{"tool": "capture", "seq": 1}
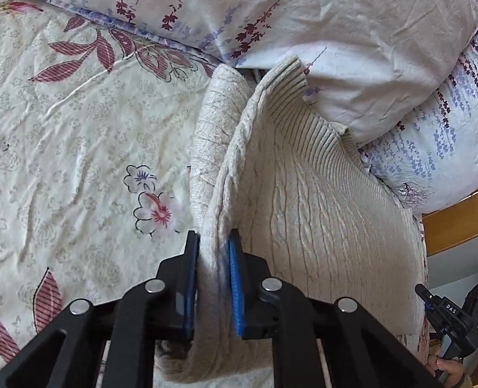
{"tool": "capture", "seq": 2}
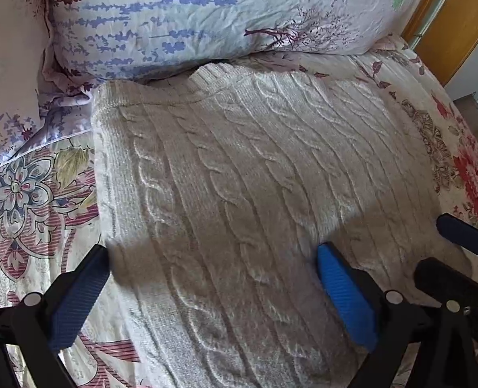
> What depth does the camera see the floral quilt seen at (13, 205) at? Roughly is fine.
130 millimetres.
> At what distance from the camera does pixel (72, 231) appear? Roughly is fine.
136 millimetres.
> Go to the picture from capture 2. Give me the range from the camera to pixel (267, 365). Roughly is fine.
82 millimetres.
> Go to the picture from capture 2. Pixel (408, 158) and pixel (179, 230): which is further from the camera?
Pixel (408, 158).
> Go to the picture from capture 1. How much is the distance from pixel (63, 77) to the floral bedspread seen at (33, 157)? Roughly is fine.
59 millimetres.
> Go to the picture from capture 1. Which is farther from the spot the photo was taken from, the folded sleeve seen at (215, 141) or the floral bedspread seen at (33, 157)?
The folded sleeve.
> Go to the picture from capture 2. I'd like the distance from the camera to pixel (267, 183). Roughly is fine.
117 millimetres.
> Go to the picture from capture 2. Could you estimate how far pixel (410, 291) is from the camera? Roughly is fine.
101 millimetres.
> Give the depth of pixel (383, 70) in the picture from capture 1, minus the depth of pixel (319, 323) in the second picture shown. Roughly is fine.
80 millimetres.
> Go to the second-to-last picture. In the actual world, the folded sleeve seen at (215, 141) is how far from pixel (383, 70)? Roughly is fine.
168 millimetres.
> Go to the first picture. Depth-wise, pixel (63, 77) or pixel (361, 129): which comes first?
Pixel (63, 77).
